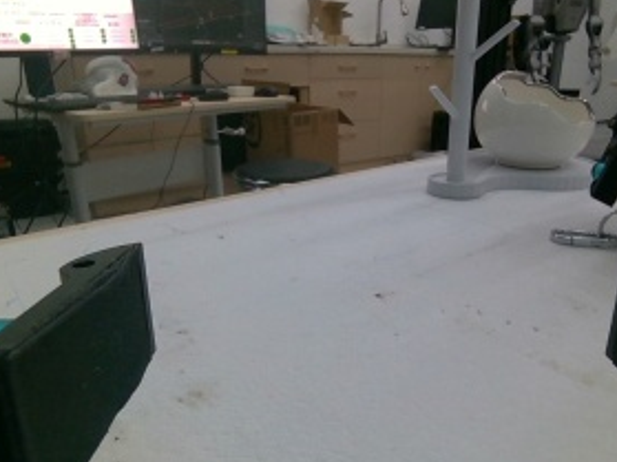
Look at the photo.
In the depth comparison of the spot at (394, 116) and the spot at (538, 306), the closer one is the spot at (538, 306).
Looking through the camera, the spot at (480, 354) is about 238 mm away.
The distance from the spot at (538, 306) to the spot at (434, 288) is 65 mm.
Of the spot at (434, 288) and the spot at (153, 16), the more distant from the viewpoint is the spot at (153, 16).
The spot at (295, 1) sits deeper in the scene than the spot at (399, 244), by 2186 mm.
